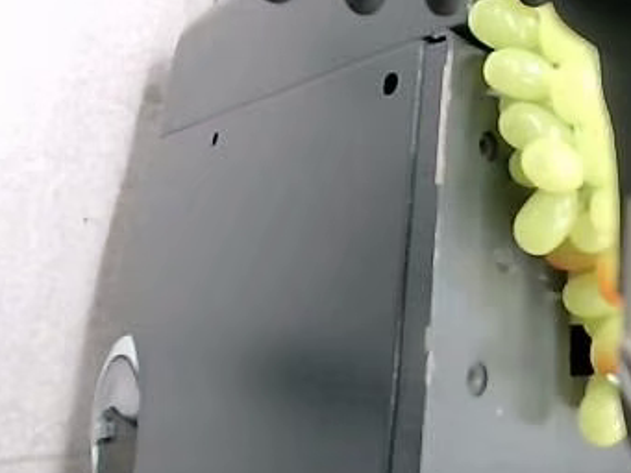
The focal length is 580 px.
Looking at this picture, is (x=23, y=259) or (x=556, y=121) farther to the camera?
(x=23, y=259)

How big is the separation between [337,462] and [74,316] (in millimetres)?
382

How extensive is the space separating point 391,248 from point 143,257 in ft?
0.980

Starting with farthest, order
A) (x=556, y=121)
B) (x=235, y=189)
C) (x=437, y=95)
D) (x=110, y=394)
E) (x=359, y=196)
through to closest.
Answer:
(x=110, y=394)
(x=235, y=189)
(x=359, y=196)
(x=437, y=95)
(x=556, y=121)

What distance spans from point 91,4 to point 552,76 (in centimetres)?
50.5

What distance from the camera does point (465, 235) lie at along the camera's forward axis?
0.223 metres

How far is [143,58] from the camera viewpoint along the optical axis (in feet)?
1.954

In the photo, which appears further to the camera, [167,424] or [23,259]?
[23,259]

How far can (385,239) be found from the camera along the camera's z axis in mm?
239

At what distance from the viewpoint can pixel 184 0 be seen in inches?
24.31

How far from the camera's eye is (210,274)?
377 millimetres

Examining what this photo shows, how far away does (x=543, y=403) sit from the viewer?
0.237 meters

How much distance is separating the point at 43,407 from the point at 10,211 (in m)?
0.165

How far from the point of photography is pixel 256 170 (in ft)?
1.159

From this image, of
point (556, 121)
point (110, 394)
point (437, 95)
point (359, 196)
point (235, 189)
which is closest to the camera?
point (556, 121)

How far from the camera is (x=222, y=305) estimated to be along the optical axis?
354 mm

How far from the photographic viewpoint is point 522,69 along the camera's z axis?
20.7cm

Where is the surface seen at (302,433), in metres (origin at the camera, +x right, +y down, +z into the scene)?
(-0.004, 0.085, 0.263)

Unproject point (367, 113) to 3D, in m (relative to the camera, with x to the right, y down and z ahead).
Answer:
(0.024, -0.058, 0.268)

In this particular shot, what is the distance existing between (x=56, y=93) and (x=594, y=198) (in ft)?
1.648

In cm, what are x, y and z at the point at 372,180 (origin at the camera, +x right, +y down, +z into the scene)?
(2.5, -2.5, 25.4)

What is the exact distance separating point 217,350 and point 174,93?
0.828 ft

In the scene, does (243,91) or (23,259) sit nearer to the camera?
(243,91)
